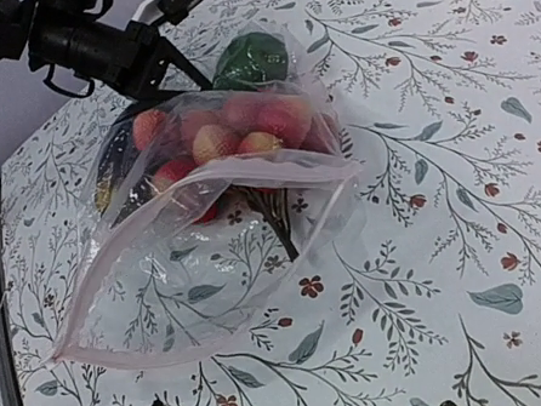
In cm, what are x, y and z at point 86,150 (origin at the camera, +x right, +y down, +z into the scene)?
(-23.9, -6.8, 50.0)

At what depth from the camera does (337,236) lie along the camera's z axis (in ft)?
0.92

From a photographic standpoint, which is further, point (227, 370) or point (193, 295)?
point (193, 295)

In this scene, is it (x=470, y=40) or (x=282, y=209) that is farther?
(x=470, y=40)

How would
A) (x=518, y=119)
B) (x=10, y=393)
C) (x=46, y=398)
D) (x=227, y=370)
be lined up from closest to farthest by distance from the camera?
(x=227, y=370), (x=518, y=119), (x=46, y=398), (x=10, y=393)

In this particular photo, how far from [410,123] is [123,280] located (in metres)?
0.27

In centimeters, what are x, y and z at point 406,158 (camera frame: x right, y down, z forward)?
(10.2, -3.4, 29.7)

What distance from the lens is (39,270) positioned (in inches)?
15.72

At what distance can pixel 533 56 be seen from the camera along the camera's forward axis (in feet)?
1.00

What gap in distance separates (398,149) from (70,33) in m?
0.32

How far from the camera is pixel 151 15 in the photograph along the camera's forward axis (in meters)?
0.37

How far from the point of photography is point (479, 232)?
0.24 metres

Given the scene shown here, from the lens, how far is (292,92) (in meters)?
0.35

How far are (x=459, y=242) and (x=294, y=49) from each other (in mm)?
298

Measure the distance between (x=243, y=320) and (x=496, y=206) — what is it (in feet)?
0.61

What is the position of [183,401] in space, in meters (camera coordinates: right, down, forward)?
(-0.060, 0.133, 0.253)

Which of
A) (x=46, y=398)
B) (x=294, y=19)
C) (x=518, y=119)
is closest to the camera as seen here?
(x=518, y=119)

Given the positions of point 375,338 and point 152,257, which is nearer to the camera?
point 375,338

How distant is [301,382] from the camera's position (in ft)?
0.76

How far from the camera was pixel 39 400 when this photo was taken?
0.30 meters

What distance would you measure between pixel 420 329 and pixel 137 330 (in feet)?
0.69

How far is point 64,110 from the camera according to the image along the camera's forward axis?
62.0 cm

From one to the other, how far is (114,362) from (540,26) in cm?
47.4
